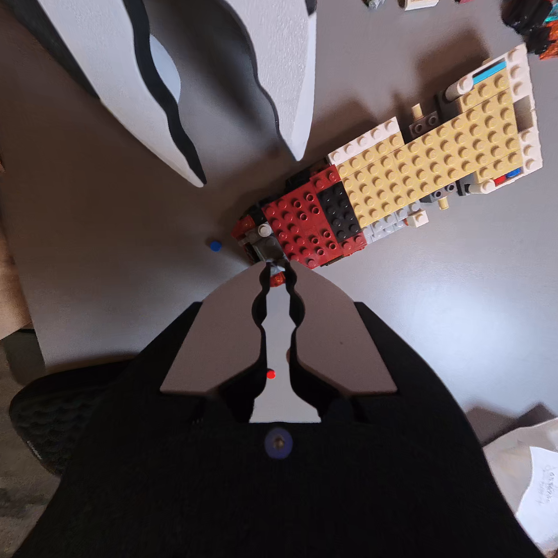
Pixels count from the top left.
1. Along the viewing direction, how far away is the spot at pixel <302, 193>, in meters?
Close to 0.136m.
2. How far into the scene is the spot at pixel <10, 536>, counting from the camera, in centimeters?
I'd estimate 162.4cm.
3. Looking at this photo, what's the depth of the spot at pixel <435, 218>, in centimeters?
Depth: 16.4cm.
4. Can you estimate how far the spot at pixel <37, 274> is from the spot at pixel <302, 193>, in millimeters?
Roughly 212mm in a straight line.
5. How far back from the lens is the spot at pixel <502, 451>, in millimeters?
214mm.
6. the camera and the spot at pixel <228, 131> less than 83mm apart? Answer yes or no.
No.
